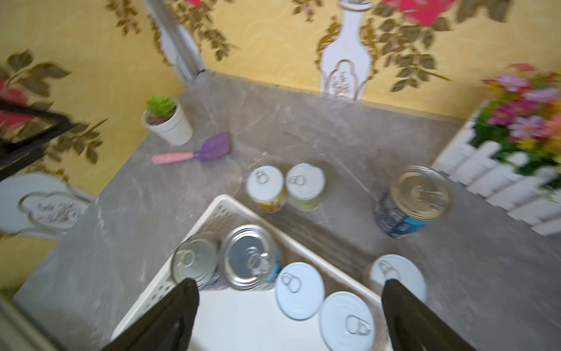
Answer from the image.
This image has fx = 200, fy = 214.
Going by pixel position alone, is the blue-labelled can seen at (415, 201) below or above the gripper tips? above
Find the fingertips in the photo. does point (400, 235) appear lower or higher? higher
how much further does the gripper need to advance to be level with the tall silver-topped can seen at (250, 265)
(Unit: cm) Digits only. 13.8
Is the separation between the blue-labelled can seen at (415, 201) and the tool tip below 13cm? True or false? false
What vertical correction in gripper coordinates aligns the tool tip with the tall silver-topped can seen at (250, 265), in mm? down: 145
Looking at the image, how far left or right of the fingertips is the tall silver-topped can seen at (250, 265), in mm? left: 54
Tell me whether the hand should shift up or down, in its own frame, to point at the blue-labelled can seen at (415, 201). down
